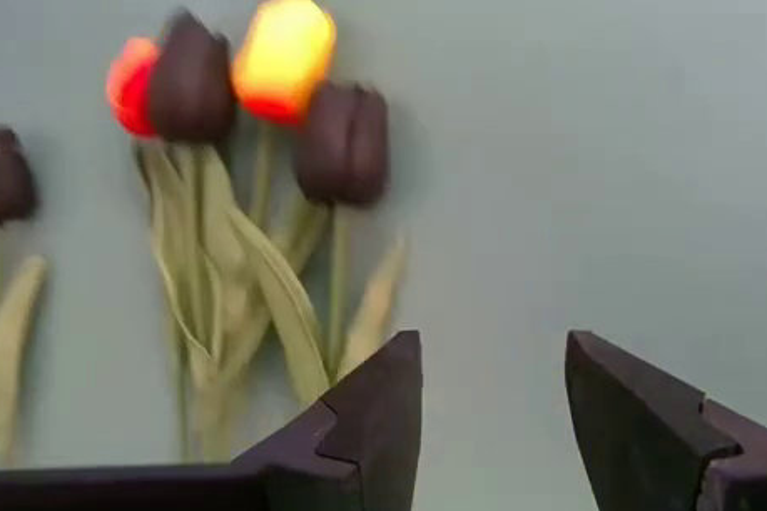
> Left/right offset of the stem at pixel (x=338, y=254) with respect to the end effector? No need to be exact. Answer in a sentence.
The lateral move that lines the hand up with the stem at pixel (x=338, y=254) is 6 cm to the left.
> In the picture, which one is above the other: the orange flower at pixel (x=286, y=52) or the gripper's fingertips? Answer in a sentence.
The orange flower at pixel (x=286, y=52) appears above the gripper's fingertips in the picture.
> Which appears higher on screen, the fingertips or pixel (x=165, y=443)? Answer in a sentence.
The fingertips are higher in the image.
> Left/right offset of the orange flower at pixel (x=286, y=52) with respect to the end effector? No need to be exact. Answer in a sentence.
The lateral move that lines the hand up with the orange flower at pixel (x=286, y=52) is 7 cm to the left.
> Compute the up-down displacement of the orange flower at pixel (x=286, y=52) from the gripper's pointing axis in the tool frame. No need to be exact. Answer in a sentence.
Viewed through the wrist-mounted camera, the orange flower at pixel (x=286, y=52) is displaced vertically from the gripper's boresight by 6 cm up.
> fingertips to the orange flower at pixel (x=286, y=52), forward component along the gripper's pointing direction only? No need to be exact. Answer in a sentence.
Along the tool axis, the orange flower at pixel (x=286, y=52) sits beyond the tool tip by 11 cm.
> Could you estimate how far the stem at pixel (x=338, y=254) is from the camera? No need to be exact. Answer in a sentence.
The estimated depth of the stem at pixel (x=338, y=254) from the camera is 21 cm.
